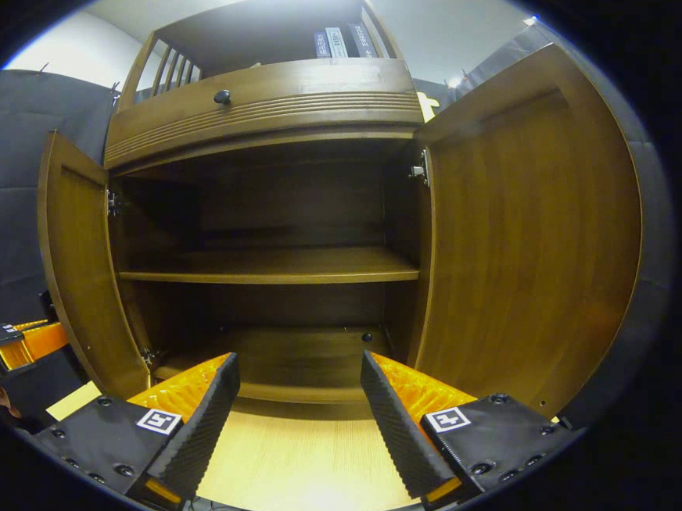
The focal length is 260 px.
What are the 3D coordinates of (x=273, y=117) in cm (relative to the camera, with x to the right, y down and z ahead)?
(-8.5, -21.7, 28.9)

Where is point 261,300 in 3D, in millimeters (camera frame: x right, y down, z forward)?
(-239, 158, 726)

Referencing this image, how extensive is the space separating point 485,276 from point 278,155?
1.325ft

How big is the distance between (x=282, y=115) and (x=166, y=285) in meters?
0.513

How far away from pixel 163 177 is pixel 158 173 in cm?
8.4

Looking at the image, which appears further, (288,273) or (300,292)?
(300,292)

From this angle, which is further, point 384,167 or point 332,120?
point 384,167

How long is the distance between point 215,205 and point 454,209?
636mm

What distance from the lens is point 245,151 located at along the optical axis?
341mm

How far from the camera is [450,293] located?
0.272 meters

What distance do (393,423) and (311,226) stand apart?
2.028 ft

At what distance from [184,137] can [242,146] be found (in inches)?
3.98

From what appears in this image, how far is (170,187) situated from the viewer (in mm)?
507

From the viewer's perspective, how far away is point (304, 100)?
0.941 feet

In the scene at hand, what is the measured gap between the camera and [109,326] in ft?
0.952

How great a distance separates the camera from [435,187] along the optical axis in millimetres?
292

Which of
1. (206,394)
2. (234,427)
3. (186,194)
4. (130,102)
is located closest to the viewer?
(206,394)

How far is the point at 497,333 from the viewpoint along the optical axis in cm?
17.8

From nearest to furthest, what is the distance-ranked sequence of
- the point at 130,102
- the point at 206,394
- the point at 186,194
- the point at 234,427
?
the point at 206,394
the point at 130,102
the point at 234,427
the point at 186,194

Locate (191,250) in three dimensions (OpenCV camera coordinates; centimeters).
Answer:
(-42.1, -1.5, 61.9)

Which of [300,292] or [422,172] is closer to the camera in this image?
[422,172]

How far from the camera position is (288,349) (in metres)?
0.609

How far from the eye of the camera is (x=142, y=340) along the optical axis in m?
0.385
